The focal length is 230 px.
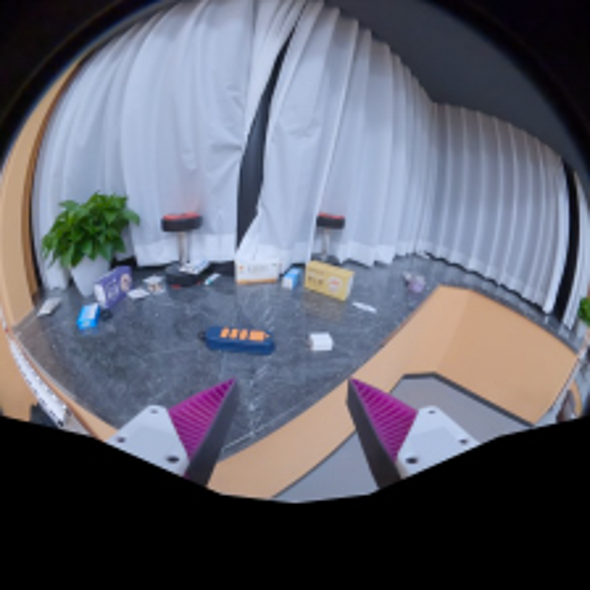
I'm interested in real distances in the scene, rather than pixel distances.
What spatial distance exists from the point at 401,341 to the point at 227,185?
1113 millimetres

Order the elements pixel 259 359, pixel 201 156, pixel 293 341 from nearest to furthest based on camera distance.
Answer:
pixel 259 359 < pixel 293 341 < pixel 201 156

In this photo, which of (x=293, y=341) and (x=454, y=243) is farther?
(x=454, y=243)

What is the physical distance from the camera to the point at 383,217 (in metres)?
1.158

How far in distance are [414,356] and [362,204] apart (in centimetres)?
119.2

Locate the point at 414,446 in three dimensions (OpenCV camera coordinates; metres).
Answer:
(0.049, 0.063, 0.069)

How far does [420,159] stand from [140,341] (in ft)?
6.120

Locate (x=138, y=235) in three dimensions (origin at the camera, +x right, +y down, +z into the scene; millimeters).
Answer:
(-650, -242, 768)

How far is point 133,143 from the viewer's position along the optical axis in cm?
53.3

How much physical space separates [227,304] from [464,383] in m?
1.889

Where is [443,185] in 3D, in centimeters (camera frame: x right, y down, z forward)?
(128.0, -93.4, 150.8)

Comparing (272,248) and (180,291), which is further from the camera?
(272,248)

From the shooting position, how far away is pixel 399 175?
1065mm

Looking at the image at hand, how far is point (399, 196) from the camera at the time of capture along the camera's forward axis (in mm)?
1131

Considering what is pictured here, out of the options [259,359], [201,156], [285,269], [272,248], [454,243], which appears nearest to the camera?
[259,359]

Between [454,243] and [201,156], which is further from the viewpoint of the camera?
[454,243]

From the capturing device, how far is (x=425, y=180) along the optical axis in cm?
143.7

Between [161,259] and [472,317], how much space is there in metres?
1.943

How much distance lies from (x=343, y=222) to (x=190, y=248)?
691 millimetres

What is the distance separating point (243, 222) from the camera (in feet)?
2.862

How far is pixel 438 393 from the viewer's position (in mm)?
1447

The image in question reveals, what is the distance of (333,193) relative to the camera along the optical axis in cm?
103.8

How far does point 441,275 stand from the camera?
1337 millimetres
